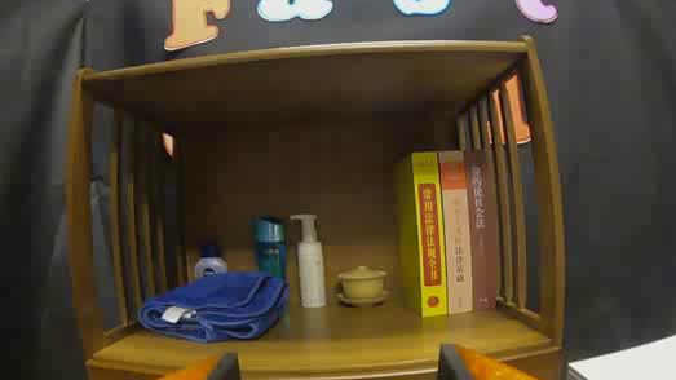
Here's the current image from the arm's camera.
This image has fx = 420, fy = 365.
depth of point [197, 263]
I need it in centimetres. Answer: 73.5cm
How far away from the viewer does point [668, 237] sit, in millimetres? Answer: 1024mm
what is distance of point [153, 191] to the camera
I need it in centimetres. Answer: 65.2cm
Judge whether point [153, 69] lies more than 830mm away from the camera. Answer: No
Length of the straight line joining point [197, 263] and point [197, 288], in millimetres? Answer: 189mm
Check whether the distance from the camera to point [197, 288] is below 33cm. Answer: No
